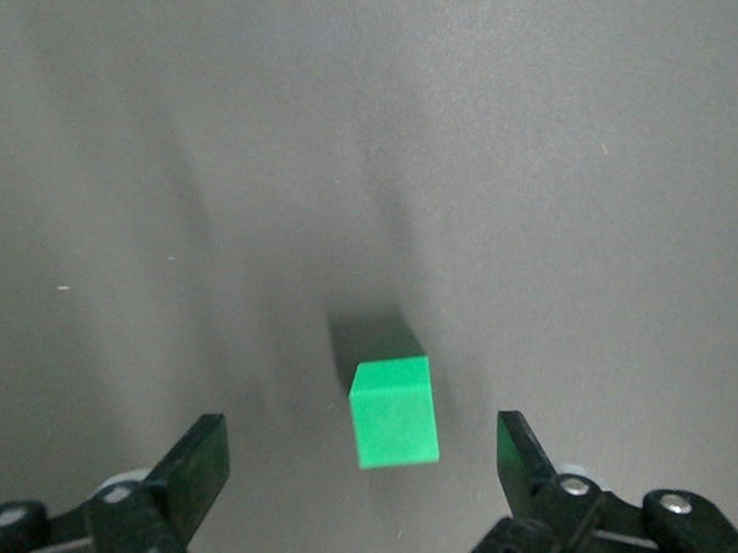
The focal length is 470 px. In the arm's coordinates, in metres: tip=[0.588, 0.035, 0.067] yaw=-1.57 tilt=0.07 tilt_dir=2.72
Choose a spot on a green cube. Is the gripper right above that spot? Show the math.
Green cube: pixel (391, 395)
Going straight down, the gripper lands at: (371, 398)
Gap right in the image ~ 0.008 m
Gap up in the image ~ 0.001 m
Image right, in the arm's axes = (cos(yaw), sin(yaw)) = (cos(-1.57), sin(-1.57)) = (0.001, -1.000)
Image up, in the arm's axes = (-sin(yaw), cos(yaw)) = (1.000, 0.001)
Move = gap right * image right + gap up * image up = 0.008 * (0.001, -1.000) + 0.001 * (1.000, 0.001) = (0.001, -0.008) m
Goal = tip + move = (0.588, 0.035) + (0.001, -0.008) = (0.589, 0.027) m
Length of the move = sqrt(0.001**2 + (-0.008)**2) = 0.008 m
Lined up (within 0.02 m)? 0.008 < 0.02, so yes
